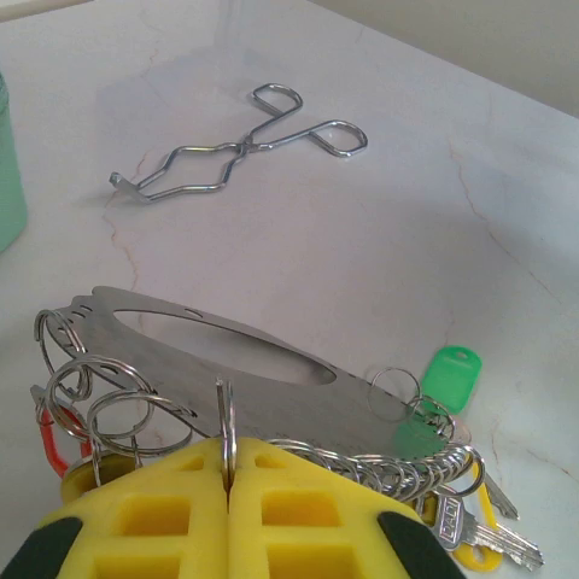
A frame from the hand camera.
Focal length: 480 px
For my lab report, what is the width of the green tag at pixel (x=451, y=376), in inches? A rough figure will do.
roughly 1 in
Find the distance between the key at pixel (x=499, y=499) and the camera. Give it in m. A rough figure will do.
Estimated at 0.20 m.
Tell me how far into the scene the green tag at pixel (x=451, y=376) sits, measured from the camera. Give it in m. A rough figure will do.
The camera is 0.24 m from the green tag at pixel (x=451, y=376).
